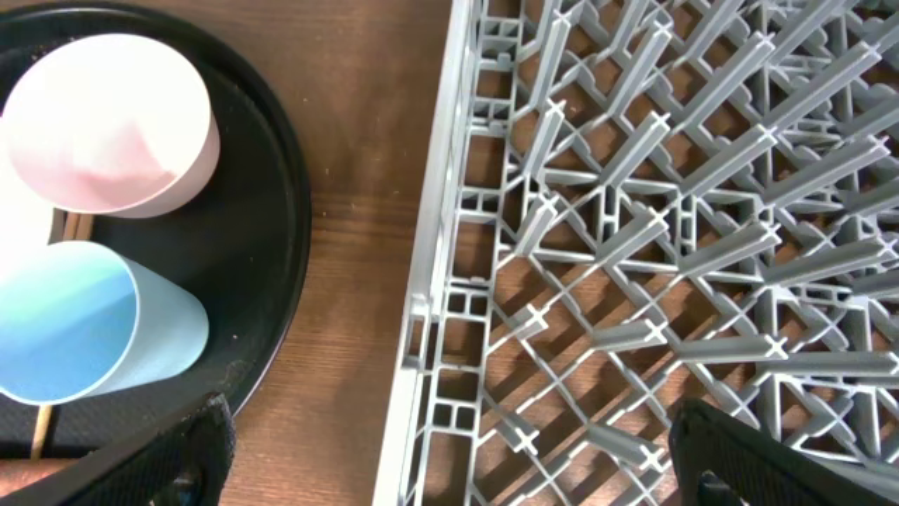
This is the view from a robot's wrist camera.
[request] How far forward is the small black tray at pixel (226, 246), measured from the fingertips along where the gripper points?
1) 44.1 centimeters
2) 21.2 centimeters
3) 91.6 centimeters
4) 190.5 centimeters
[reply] 2)
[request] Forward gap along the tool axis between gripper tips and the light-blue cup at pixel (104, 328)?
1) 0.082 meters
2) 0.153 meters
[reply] 2)
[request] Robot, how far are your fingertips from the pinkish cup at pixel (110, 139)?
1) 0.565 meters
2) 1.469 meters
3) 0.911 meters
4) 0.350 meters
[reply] 4)
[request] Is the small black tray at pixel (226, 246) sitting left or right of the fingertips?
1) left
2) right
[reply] 1)
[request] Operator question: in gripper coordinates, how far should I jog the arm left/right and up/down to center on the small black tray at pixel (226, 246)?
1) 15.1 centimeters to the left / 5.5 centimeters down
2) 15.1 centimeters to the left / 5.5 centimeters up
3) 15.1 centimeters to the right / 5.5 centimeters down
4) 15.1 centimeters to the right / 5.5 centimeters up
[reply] 1)
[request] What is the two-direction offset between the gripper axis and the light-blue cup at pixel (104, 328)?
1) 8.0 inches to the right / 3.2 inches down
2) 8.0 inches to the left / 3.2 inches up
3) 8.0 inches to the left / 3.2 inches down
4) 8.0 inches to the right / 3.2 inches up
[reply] 3)
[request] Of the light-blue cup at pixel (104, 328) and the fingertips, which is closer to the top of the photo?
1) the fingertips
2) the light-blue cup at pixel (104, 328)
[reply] 2)
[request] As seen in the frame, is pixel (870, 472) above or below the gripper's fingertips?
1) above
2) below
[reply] 2)
